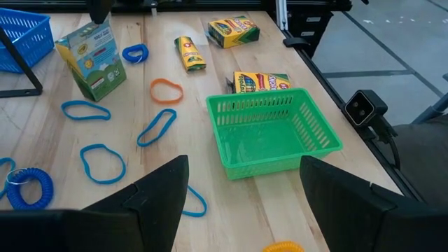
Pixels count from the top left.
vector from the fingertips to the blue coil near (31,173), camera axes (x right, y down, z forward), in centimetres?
(-24.2, 3.6, 15.8)
